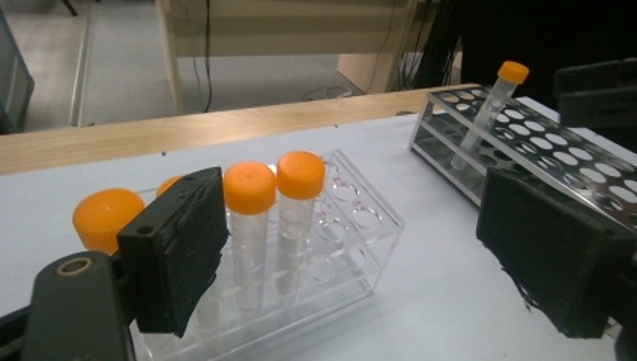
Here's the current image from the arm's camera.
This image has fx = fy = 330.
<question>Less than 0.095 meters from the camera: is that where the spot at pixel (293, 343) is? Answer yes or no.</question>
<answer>No</answer>
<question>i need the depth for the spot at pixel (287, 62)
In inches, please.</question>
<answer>The distance from the camera to the spot at pixel (287, 62) is 93 inches.</answer>
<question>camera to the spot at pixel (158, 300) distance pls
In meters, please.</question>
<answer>In this image, the depth of the spot at pixel (158, 300) is roughly 0.07 meters.</answer>
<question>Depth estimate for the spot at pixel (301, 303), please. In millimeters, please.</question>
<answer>The camera sees the spot at pixel (301, 303) at a depth of 193 millimeters.</answer>
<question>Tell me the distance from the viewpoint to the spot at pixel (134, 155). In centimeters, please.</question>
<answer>Looking through the camera, the spot at pixel (134, 155) is about 34 centimeters away.</answer>
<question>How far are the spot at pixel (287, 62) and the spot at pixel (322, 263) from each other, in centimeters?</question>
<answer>Taking depth into account, the spot at pixel (287, 62) and the spot at pixel (322, 263) are 238 centimeters apart.</answer>
